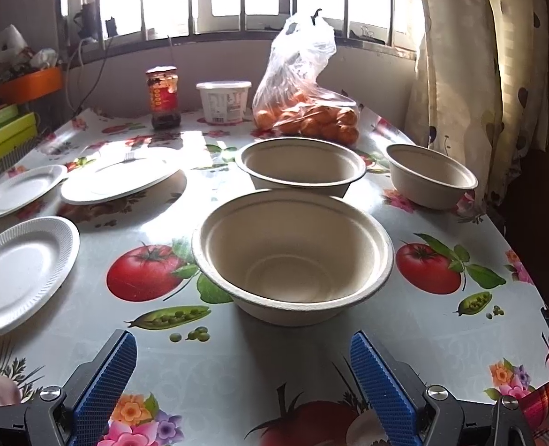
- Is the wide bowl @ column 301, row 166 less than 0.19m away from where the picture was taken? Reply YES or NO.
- NO
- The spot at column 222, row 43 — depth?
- 0.666m
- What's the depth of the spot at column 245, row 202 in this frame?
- 0.226m
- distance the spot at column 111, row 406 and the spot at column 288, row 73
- 0.559m
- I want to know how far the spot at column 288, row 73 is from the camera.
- 0.499m
